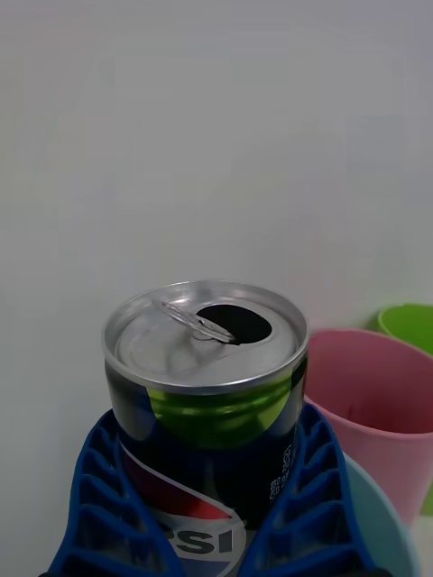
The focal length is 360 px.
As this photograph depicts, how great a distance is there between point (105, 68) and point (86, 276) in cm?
13.0

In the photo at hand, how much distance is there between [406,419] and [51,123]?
0.425 metres

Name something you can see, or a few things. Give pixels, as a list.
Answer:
- can (207, 398)

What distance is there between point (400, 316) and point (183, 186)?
0.384 m

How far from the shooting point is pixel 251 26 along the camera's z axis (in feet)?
0.828

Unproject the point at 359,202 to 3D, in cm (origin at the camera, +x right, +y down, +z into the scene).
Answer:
(15.5, -9.5, 38.0)

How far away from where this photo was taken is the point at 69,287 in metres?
0.240

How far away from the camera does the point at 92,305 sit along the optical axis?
9.99 inches

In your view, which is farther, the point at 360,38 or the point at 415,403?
the point at 415,403

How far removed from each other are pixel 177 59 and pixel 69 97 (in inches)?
3.03

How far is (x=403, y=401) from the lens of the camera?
0.391 metres

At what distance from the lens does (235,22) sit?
0.246 metres

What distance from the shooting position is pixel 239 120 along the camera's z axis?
27.1 cm

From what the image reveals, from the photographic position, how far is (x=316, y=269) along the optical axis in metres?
0.376

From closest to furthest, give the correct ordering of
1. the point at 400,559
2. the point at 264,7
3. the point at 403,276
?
the point at 400,559, the point at 264,7, the point at 403,276

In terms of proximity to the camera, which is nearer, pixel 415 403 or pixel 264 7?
pixel 264 7

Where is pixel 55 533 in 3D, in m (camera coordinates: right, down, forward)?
(-0.137, 0.208, 0.300)

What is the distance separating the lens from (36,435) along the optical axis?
0.262 m
